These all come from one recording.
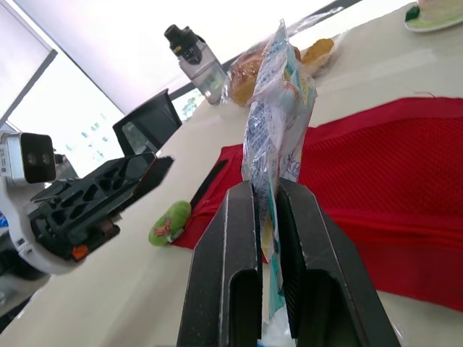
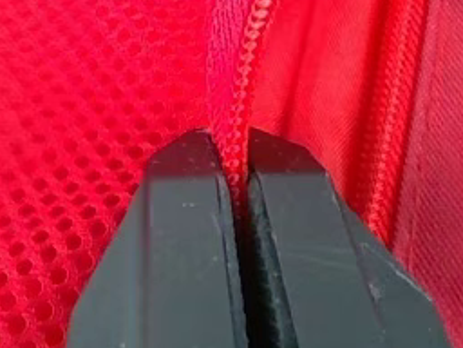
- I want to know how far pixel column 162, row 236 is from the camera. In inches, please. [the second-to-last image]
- Around 14.9 inches.
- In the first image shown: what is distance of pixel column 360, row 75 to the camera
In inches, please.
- It's roughly 15.6 inches from the lens.
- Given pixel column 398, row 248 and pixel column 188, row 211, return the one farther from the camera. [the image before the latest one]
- Probably pixel column 188, row 211.
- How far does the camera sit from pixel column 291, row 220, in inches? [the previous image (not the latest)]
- Somewhere near 2.8 inches.
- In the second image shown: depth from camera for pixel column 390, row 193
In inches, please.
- 4.1 inches or so.
